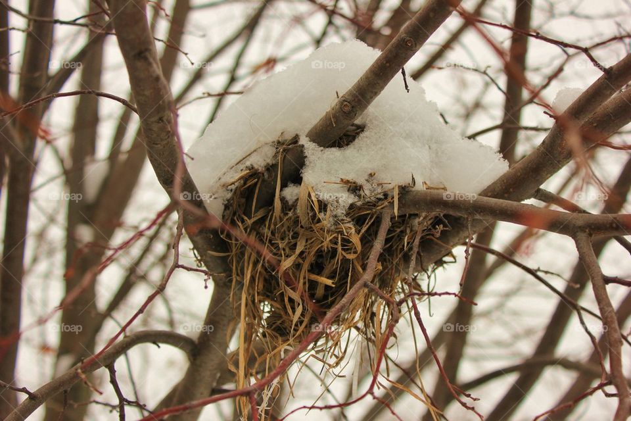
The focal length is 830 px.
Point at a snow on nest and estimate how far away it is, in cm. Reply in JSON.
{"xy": [361, 161], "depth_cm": 38.8}
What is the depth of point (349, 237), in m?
0.374
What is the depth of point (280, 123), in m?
0.401
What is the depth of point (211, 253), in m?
0.396
